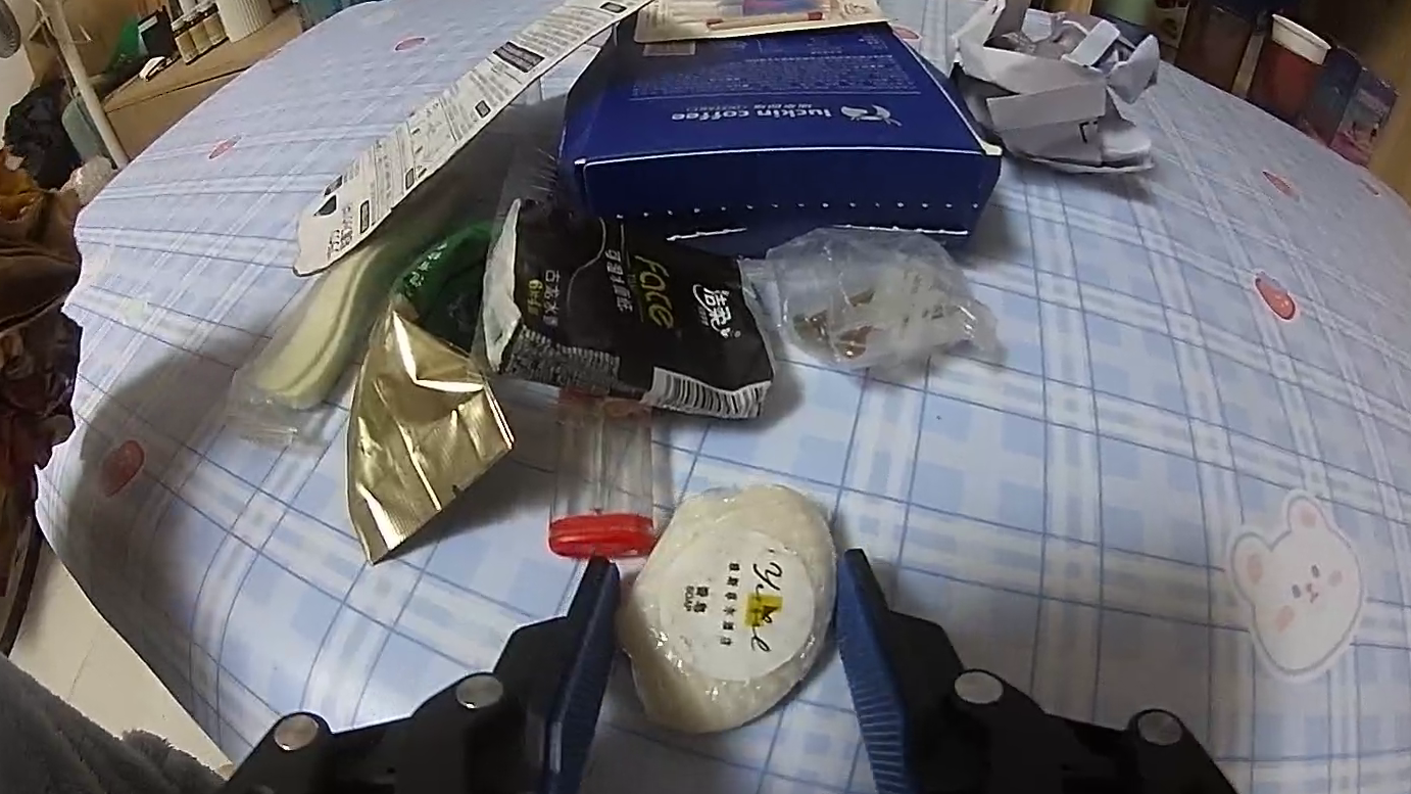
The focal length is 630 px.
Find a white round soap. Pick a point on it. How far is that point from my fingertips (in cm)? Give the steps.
Where the fingertips would meet: pixel (732, 591), depth ≈ 12.9 cm
White round soap: pixel (723, 622), depth ≈ 11.1 cm
Ahead = object depth - fingertip depth = 11.1 - 12.9 = -1.8 cm
Right of the fingertips ≈ -0.2 cm
Down from the fingertips ≈ 0.1 cm
Distance = sqrt(ahead^2 + right^2 + down^2) = sqrt((-1.8)^2 + (-0.2)^2 + 0.1^2) = 1.8 cm
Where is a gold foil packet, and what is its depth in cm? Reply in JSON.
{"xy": [428, 429], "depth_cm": 12.8}
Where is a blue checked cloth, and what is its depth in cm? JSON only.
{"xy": [1238, 479], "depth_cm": 14.0}
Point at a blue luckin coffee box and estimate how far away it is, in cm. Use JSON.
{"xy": [751, 143], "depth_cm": 15.6}
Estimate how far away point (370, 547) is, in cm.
13.2
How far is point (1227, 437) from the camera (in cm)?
14.9
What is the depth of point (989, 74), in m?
0.19
